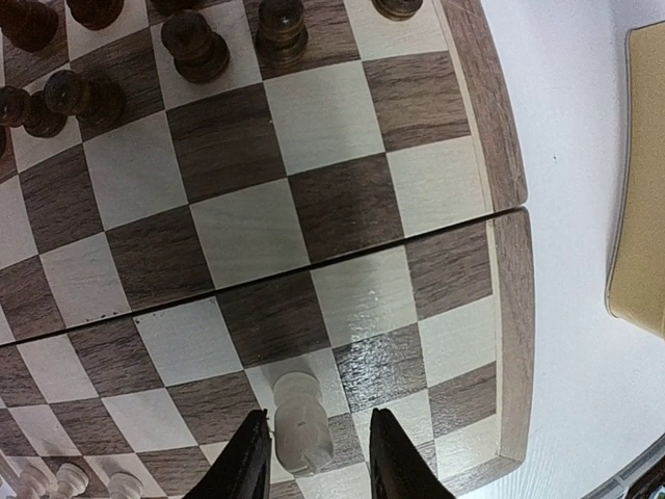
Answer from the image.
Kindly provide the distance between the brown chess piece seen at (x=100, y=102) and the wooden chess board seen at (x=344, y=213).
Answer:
8.0cm
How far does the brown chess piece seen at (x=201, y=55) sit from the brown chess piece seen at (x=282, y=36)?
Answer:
2.1cm
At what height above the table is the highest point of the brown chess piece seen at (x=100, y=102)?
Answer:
5.0cm
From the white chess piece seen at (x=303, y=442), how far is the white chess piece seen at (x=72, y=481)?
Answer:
12.4cm
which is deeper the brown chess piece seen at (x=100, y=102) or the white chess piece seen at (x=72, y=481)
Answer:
The white chess piece
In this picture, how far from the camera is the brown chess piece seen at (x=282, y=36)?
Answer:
7.7cm
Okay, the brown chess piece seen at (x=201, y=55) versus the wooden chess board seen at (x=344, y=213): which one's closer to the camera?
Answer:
The brown chess piece
